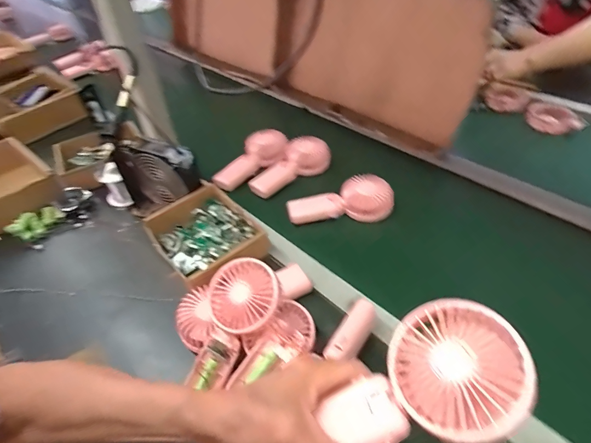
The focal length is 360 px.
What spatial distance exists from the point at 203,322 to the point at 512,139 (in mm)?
882

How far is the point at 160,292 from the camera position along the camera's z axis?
0.543 m

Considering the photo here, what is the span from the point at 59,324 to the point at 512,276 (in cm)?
80.9

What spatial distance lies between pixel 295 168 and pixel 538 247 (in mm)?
502

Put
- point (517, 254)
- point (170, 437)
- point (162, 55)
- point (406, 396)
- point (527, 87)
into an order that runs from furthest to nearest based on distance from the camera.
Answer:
1. point (162, 55)
2. point (527, 87)
3. point (517, 254)
4. point (170, 437)
5. point (406, 396)

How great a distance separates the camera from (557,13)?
98.8 cm

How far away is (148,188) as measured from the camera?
64.5cm

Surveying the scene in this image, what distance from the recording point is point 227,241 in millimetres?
573

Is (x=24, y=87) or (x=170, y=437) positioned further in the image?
(x=24, y=87)

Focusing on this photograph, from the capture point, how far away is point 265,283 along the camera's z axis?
0.429 meters

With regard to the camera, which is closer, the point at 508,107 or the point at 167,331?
the point at 167,331

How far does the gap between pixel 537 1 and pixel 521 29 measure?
77 mm

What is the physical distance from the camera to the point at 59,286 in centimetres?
55.7

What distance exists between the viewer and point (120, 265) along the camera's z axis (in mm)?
575

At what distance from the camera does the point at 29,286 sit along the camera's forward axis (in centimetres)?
56.2

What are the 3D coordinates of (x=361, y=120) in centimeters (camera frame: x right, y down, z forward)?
(15.7, -23.9, 83.9)

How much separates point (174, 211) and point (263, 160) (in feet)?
0.723

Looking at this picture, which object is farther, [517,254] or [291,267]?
[517,254]

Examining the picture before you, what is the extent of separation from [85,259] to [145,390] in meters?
0.373

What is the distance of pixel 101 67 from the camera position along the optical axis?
3.826 ft

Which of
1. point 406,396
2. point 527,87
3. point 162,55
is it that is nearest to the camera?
point 406,396

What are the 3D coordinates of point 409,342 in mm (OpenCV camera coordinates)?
(85, 90, 264)

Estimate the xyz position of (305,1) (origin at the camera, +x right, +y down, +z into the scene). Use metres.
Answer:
(0.025, -0.543, 0.879)
